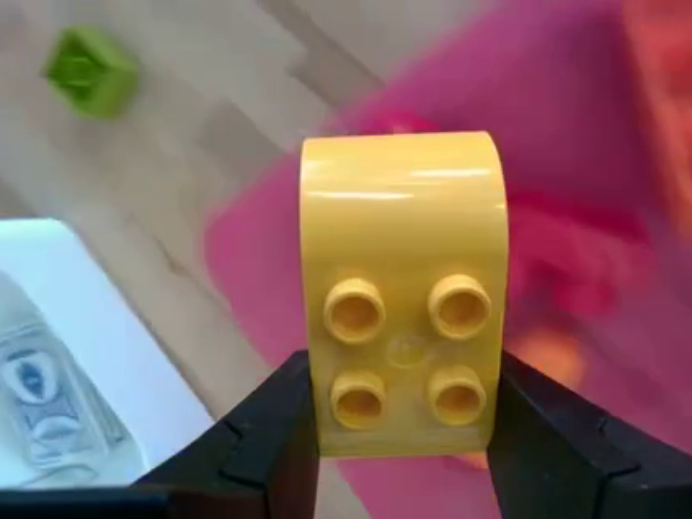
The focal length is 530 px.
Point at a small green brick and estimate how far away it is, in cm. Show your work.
Position in the image: (90, 69)
Opposite edges: (71, 104), (112, 40)
Size in pixels = sqrt((112 - 71)^2 + (104 - 40)^2) = 76 px
Physical size ≈ 3.8 cm
Depth = focal length * physical size / size in pixels = 530 * 3.8 / 76 = 26.5 cm
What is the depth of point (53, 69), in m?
0.26
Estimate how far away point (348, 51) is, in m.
0.23
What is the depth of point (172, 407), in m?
0.29
